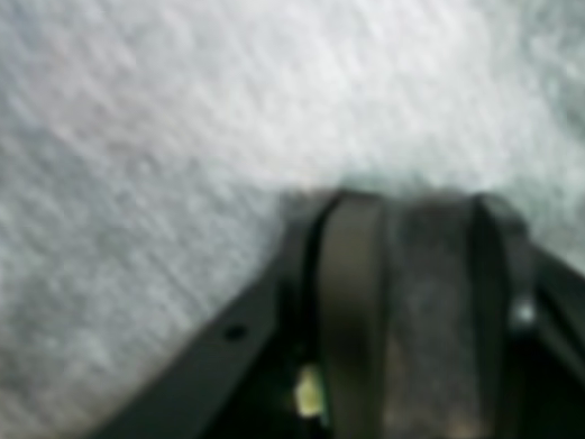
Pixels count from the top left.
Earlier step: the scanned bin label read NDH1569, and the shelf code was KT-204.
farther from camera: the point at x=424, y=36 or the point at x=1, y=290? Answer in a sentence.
Of the two, the point at x=424, y=36 and the point at x=1, y=290, the farther is the point at x=1, y=290.

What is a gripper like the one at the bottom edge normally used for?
It is normally used for grasping and holding objects.

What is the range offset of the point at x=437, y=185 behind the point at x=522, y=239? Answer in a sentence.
Taking the point at x=522, y=239 as the reference, the point at x=437, y=185 is farther away by 1.1 in.

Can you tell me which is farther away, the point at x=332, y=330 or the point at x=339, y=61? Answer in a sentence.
Comparing how far the point at x=332, y=330 and the point at x=339, y=61 are from the camera, the farther is the point at x=339, y=61.

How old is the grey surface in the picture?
Can't tell from the photo.

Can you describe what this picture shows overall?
The picture is a blurry close-up of a mottled grey surface with a faint diagonal texture, brighter toward the top. Dark gripper parts reach up from the bottom edge, with a small yellowish-green patch among them.

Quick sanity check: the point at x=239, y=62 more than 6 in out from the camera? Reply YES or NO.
NO

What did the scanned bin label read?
The scanned bin label read NDH1569.

